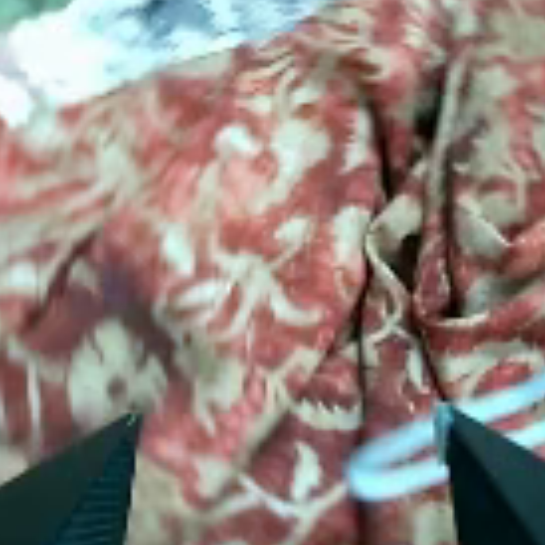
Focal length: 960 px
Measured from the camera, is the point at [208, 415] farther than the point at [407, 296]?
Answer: No.
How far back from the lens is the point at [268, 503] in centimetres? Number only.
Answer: 38.9
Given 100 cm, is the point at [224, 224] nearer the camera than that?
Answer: Yes.
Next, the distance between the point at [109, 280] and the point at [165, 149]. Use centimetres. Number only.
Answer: 7.2
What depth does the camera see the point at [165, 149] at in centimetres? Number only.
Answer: 44.2
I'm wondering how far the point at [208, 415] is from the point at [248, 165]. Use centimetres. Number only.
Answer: 12.2
